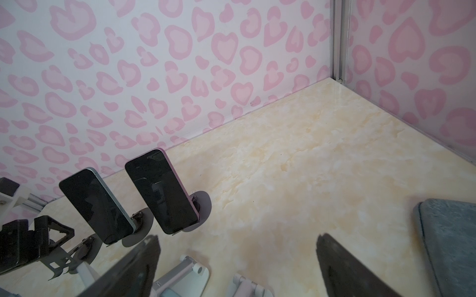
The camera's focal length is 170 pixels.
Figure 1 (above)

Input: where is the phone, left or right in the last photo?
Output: left
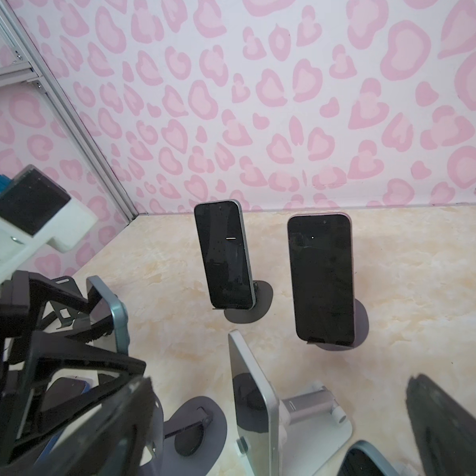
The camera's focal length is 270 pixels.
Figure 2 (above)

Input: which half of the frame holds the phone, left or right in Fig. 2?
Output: right
